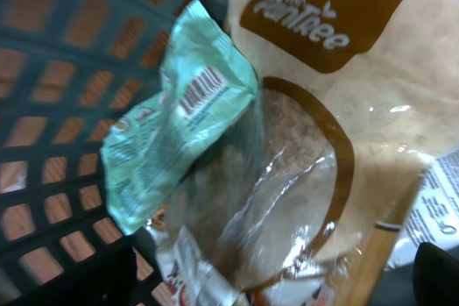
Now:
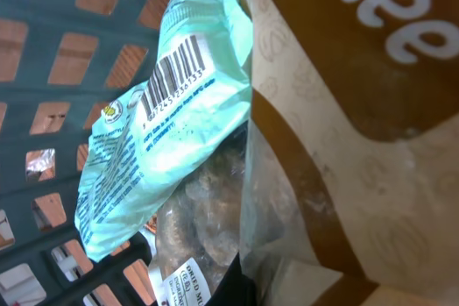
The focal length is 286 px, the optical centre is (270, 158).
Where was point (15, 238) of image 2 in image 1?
[35, 227]
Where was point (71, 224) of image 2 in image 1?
[77, 217]
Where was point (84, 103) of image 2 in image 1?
[93, 120]
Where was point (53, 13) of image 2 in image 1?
[92, 58]
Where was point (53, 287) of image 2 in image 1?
[67, 265]
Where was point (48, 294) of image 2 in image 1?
[64, 270]
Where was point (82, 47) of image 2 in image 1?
[102, 79]
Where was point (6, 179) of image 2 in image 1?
[30, 179]
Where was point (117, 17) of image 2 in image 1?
[127, 59]
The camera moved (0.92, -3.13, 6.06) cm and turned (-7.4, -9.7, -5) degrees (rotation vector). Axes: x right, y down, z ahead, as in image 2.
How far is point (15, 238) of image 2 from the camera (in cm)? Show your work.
Same point in image 1: (35, 227)
Lens distortion: small
Corrected for the turn = (35, 227) rotated by (7.4, 9.7, 5) degrees = (107, 167)
Shift in x = 107 − 15 = 92 px
Pixels from centre = 107 − 270 = -163 px
Depth = (focal length × move right − pixels from centre × move ahead) / shift = (286 × 0.92 − (-163) × 6.06) / 92 = (263.12 − (-987.78)) / 92 = 1250.9 / 92 = 13.6 cm
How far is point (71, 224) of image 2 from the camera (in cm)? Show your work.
Same point in image 1: (77, 217)
Lens distortion: small
Corrected for the turn = (77, 217) rotated by (7.4, 9.7, 5) degrees = (140, 162)
Shift in x = 140 − 71 = 69 px
Pixels from centre = 140 − 270 = -130 px
Depth = (focal length × move right − pixels from centre × move ahead) / shift = (286 × 0.92 − (-130) × 6.06) / 69 = (263.12 − (-787.8)) / 69 = 1050.92 / 69 = 15.2 cm
